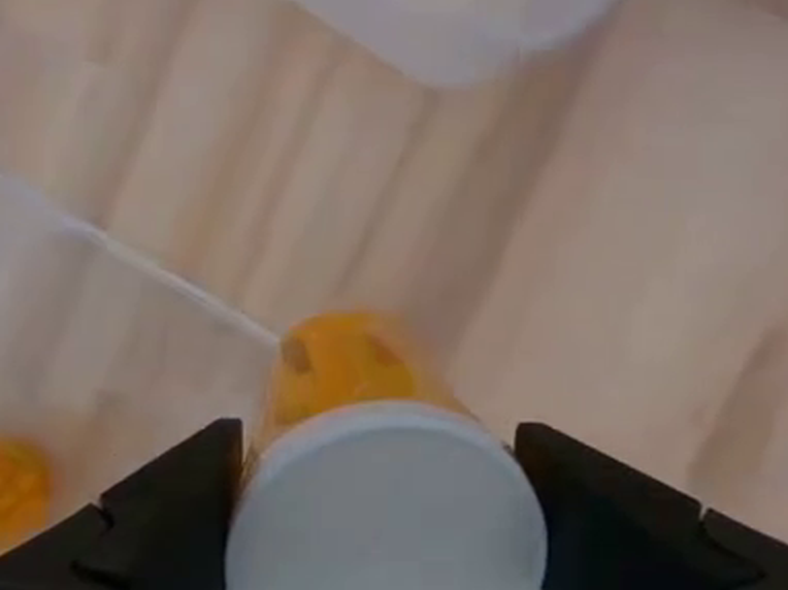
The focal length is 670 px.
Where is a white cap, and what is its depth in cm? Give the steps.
Position in the image: (388, 547)
Endpoints: (230, 546), (545, 546)
Span in pixels = 545 − 230 = 315 px
Real span ≈ 4.4 cm
Depth = focal length × real span ÷ span in pixels = 670 × 4.4 ÷ 315 = 9.4 cm
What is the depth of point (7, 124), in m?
0.234
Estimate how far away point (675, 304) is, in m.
0.263
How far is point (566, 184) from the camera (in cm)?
25.4
